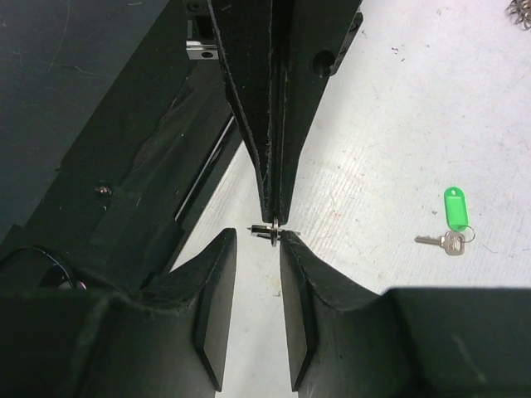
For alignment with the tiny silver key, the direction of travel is right.
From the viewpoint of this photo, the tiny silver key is 347 millimetres away.
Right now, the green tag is 296 millimetres from the gripper tips.
